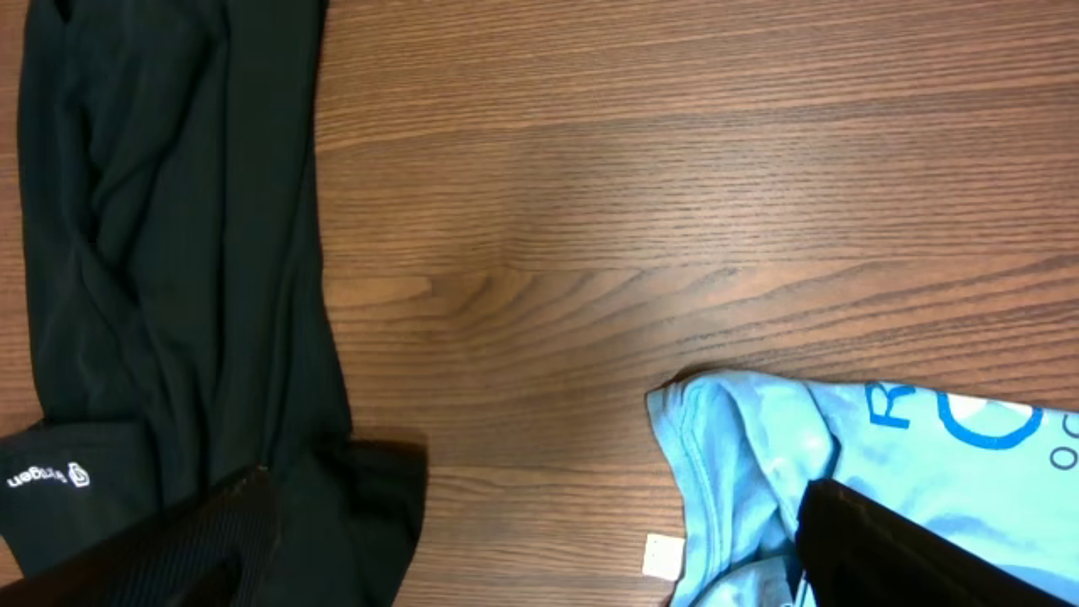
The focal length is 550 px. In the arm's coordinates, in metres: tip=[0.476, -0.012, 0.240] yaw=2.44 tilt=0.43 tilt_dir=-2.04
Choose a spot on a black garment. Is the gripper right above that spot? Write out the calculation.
Black garment: pixel (189, 371)
Where the gripper would land: (581, 345)
Error right in the image ≈ -0.254 m
Error up in the image ≈ -0.021 m
Image right, in the arm's axes = (cos(yaw), sin(yaw)) = (cos(2.44), sin(2.44)) = (-0.764, 0.645)
Image up, in the arm's axes = (-sin(yaw), cos(yaw)) = (-0.645, -0.764)
Move = error right × image right + error up × image up = -0.254 × (-0.764, 0.645) + (-0.021) × (-0.645, -0.764) = (0.208, -0.148) m
Target = tip + move = (0.476, -0.012) + (0.208, -0.148) = (0.684, -0.160) m
Distance to move = √(0.208² + (-0.148)²) = 0.255 m
Lined up (within 0.02 m)? 0.255 ≥ 0.02, so no
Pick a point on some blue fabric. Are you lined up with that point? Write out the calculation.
Blue fabric: pixel (961, 461)
Where the gripper would land: (581, 345)
Error right in the image ≈ 0.220 m
Error up in the image ≈ -0.063 m
Image right, in the arm's axes = (cos(yaw), sin(yaw)) = (cos(2.44), sin(2.44)) = (-0.764, 0.645)
Image up, in the arm's axes = (-sin(yaw), cos(yaw)) = (-0.645, -0.764)
Move = error right × image right + error up × image up = 0.220 × (-0.764, 0.645) + (-0.063) × (-0.645, -0.764) = (-0.127, 0.190) m
Target = tip + move = (0.476, -0.012) + (-0.127, 0.190) = (0.349, 0.178) m
Distance to move = √((-0.127)² + 0.190²) = 0.229 m
Lined up (within 0.02 m)? 0.229 ≥ 0.02, so no
